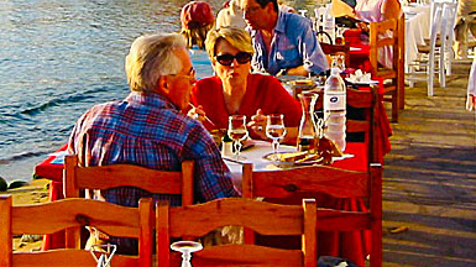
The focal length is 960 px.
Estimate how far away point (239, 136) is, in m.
4.766
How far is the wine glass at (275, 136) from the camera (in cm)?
478.5
